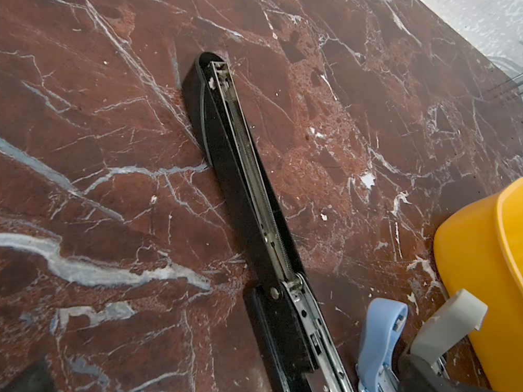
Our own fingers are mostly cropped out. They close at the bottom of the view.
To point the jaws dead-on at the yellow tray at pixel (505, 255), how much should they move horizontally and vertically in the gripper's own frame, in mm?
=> Right 219 millimeters and down 81 millimeters.
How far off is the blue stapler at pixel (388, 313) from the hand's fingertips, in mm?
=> About 150 millimeters.
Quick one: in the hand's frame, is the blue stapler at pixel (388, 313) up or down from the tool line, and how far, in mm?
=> Down 70 millimeters.
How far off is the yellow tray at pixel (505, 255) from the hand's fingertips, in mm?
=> About 280 millimeters.
